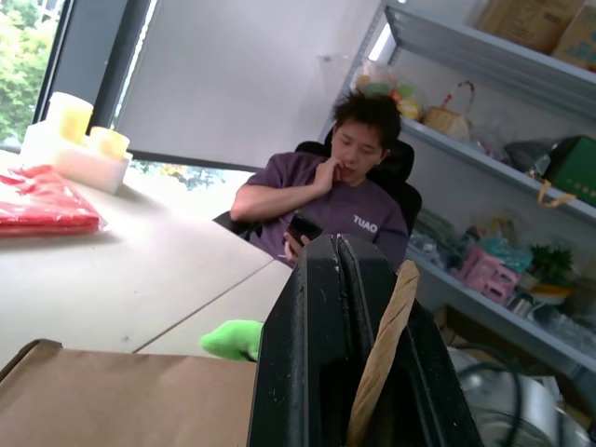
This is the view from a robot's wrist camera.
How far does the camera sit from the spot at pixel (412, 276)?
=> Roughly 0.071 m
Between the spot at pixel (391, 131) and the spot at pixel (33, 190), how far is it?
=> Roughly 0.867 m
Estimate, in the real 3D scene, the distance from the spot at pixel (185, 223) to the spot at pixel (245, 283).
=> Roughly 0.181 m
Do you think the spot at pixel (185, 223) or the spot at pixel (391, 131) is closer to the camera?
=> The spot at pixel (185, 223)
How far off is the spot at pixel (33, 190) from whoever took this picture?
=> Roughly 0.474 m
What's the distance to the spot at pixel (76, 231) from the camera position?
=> Roughly 0.464 m
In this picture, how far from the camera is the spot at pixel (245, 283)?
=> Roughly 0.570 m
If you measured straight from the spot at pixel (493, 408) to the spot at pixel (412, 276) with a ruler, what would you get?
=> Roughly 0.249 m
